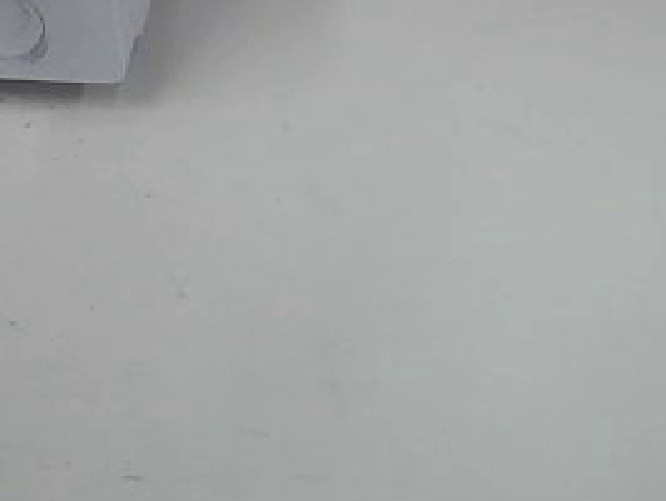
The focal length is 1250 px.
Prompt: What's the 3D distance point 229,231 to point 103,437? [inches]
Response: 4.0 in

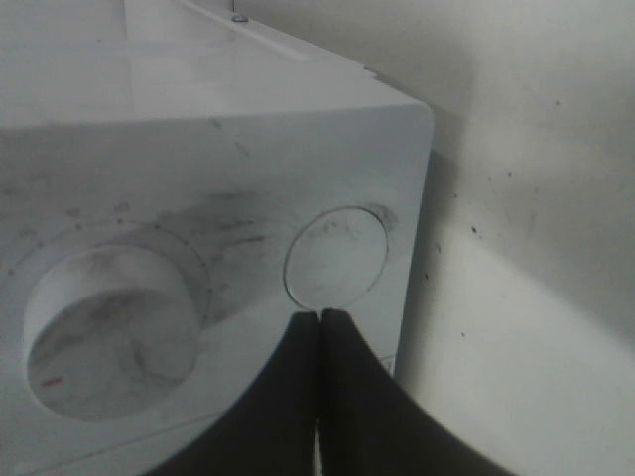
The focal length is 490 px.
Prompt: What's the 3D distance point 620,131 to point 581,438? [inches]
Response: 3.2 in

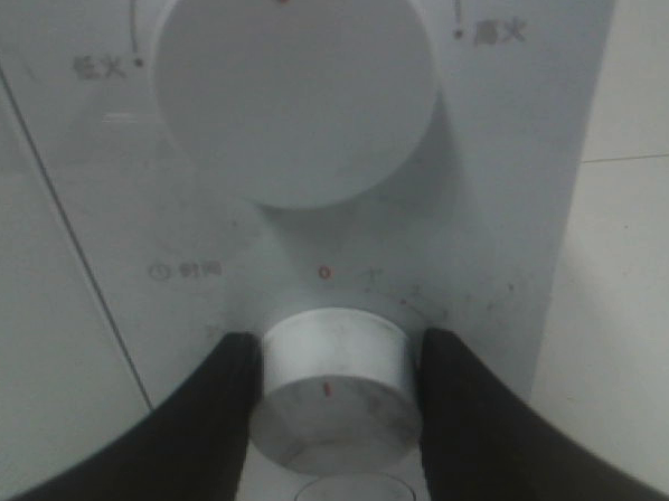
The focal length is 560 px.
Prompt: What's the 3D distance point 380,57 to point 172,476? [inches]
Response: 2.2 in

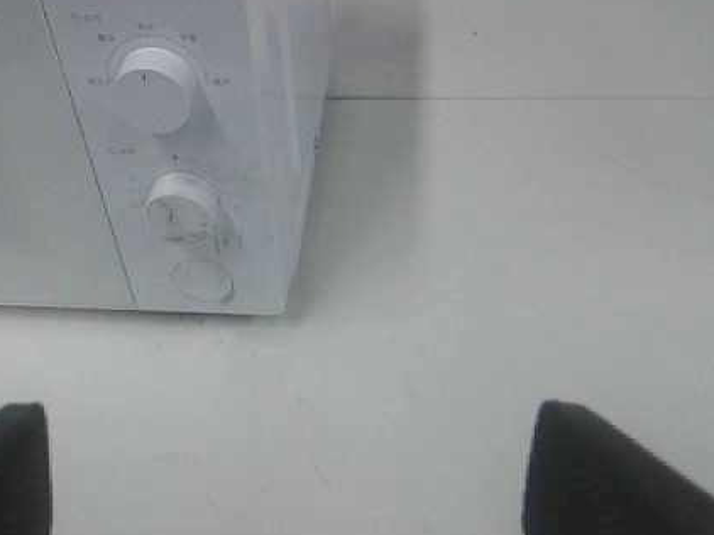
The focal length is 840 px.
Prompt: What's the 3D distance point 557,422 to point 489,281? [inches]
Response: 17.1 in

